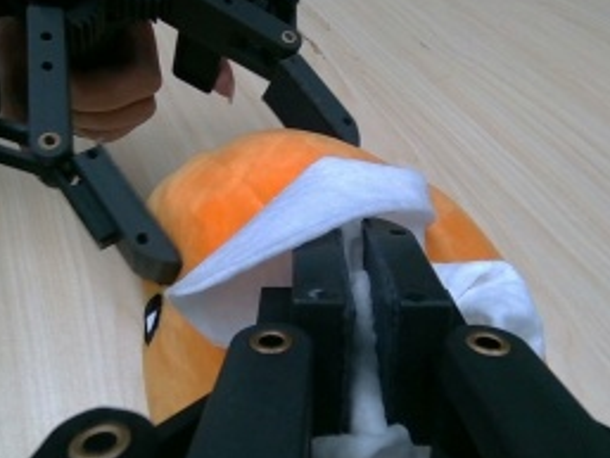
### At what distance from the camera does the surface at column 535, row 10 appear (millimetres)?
451 mm

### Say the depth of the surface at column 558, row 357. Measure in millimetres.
232 mm

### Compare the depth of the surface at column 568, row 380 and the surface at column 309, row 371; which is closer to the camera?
The surface at column 309, row 371

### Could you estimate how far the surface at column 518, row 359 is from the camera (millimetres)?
67 mm

